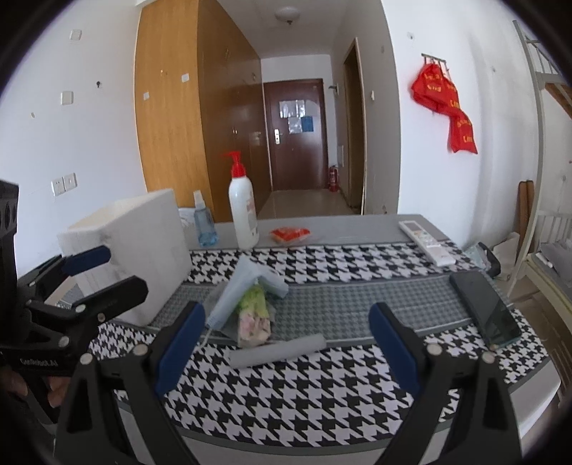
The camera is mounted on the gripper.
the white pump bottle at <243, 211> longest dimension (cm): 20
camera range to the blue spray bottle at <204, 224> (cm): 46
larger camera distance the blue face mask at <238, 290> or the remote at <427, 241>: remote
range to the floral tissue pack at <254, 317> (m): 0.23
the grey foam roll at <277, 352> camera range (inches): 8
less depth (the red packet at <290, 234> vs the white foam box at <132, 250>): white foam box
